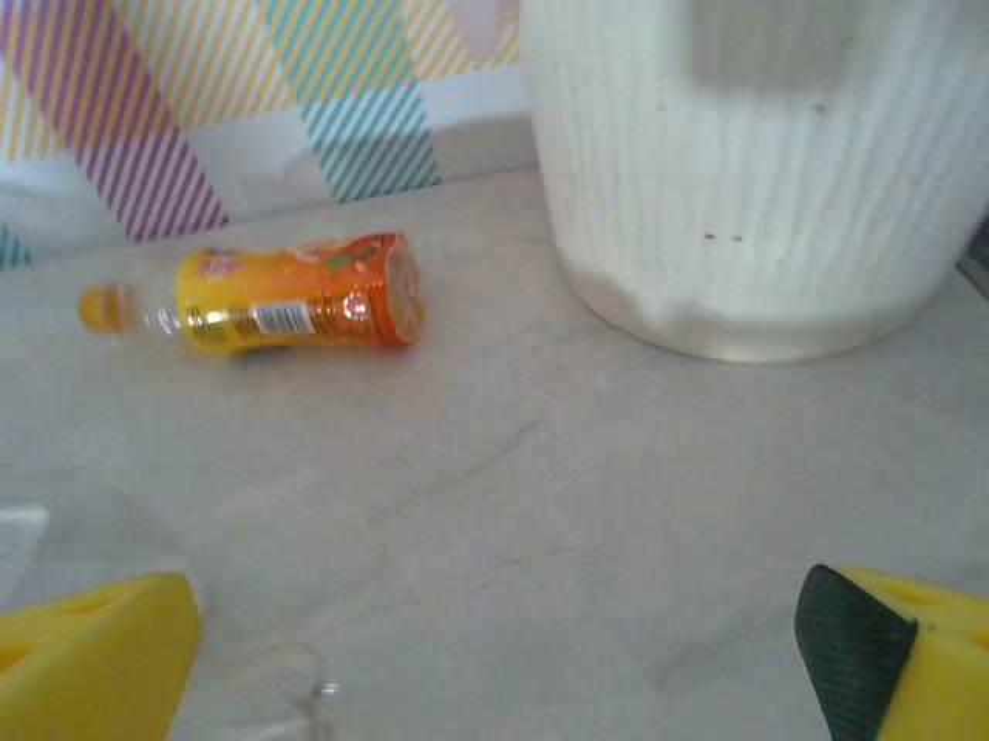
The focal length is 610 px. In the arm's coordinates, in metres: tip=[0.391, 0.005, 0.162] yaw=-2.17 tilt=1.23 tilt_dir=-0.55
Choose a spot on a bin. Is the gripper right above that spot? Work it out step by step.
Bin: at (757, 170)
Going straight down, the gripper lands: below the image
Error right in the image ≈ 0.093 m
Error up in the image ≈ 0.165 m
Image right, in the arm's axes = (cos(yaw), sin(yaw)) = (cos(-2.17), sin(-2.17)) = (-0.564, -0.826)
Image up, in the arm's axes = (-sin(yaw), cos(yaw)) = (0.826, -0.564)
Move = error right × image right + error up × image up = 0.093 × (-0.564, -0.826) + 0.165 × (0.826, -0.564) = (0.084, -0.170) m
Target = tip + move = (0.391, 0.005) + (0.084, -0.170) = (0.475, -0.165) m
Length of the move = √(0.084² + (-0.170)²) = 0.190 m
Lined up (within 0.02 m)? 0.190 ≥ 0.02, so no
